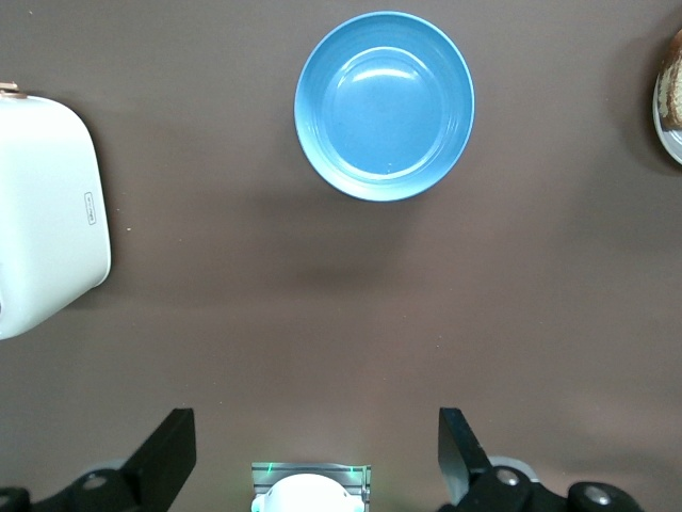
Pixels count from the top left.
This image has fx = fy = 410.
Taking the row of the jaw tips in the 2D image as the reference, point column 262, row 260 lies above it.
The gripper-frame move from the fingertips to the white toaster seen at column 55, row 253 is 0.287 meters to the left, 0.047 meters up and 0.261 meters forward.
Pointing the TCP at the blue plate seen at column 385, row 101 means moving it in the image up.
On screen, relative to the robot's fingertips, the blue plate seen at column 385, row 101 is higher.
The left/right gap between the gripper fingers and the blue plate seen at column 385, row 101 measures 0.056 meters to the right.
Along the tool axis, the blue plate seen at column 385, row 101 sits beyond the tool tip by 0.325 meters.
